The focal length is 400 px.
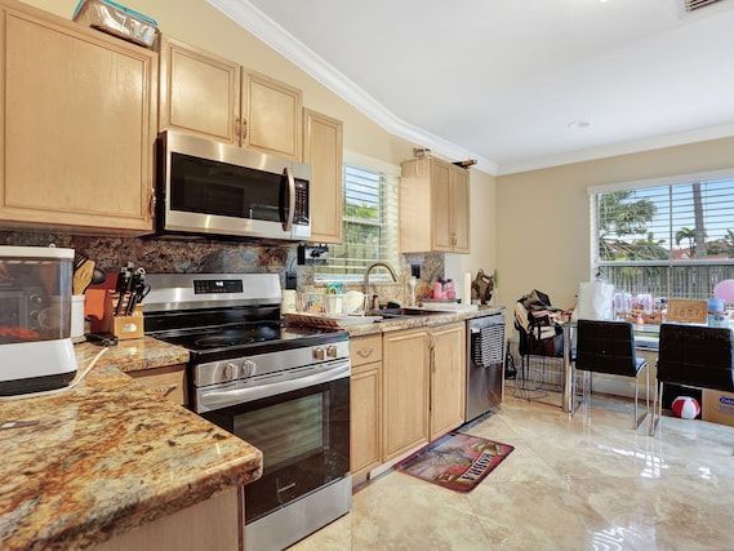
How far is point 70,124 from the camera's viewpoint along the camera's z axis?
151cm

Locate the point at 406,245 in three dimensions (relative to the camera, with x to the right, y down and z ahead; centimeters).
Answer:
(37, -27, 364)

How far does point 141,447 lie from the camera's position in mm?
661

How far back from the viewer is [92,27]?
1602mm

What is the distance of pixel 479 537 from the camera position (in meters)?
1.90

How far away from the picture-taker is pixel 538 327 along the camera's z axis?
4.00m

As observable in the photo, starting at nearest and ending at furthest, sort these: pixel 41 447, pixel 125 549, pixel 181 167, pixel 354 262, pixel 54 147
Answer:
pixel 125 549 < pixel 41 447 < pixel 54 147 < pixel 181 167 < pixel 354 262

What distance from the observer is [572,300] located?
4.64m

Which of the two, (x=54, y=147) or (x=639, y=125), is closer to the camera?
(x=54, y=147)

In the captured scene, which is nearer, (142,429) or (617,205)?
(142,429)

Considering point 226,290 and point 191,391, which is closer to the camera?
point 191,391

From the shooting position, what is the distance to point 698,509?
2106 millimetres

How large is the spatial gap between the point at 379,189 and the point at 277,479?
8.17ft

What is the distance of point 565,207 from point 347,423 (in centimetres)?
392

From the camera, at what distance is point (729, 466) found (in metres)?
2.58

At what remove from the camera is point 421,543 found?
1856mm

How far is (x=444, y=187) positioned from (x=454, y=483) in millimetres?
2434

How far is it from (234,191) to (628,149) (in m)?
4.25

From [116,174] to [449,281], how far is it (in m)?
3.03

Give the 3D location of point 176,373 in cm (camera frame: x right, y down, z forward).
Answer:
(-71, 36, 148)

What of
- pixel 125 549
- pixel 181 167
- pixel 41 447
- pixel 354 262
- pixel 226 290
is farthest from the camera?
pixel 354 262

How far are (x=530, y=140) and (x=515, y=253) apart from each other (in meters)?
1.45

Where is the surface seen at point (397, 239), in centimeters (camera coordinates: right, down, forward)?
(29, -33, 366)
